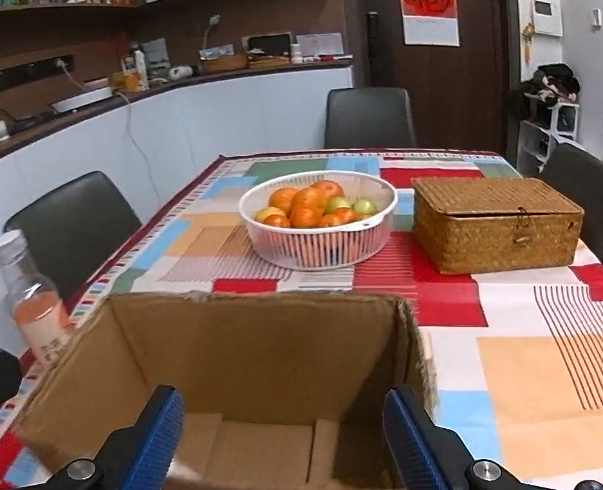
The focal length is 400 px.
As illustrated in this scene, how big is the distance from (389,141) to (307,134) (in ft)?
1.68

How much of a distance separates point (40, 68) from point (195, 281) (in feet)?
5.16

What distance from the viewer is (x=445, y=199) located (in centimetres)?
54.8

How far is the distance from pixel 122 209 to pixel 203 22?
62.67 inches

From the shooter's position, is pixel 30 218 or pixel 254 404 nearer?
pixel 254 404

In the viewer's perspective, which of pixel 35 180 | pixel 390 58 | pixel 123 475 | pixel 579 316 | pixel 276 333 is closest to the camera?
pixel 123 475

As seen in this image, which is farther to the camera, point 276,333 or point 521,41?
point 521,41

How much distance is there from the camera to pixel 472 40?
79.52 inches

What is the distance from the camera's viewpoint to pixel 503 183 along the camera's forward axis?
60.2 cm

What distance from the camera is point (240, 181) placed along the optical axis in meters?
1.01

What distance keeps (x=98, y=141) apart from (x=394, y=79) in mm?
1709

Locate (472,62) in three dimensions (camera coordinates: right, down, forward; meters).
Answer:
(1.038, -1.132, 2.083)

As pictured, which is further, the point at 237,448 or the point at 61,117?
the point at 61,117

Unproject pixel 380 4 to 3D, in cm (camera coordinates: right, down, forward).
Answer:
(47.3, -143.0, 201.3)

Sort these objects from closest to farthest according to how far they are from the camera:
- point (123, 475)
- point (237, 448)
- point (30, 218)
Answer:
point (123, 475) < point (237, 448) < point (30, 218)

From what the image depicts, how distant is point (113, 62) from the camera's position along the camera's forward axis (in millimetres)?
1976

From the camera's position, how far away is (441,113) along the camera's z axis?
2274 mm

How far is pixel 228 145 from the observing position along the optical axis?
208.1 centimetres

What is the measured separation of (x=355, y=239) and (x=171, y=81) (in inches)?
70.75

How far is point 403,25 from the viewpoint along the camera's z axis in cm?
205.3

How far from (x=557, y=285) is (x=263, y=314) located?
17.22 inches

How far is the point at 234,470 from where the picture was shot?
0.29 m

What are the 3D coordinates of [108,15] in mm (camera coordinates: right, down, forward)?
(-1065, -1340, 1795)
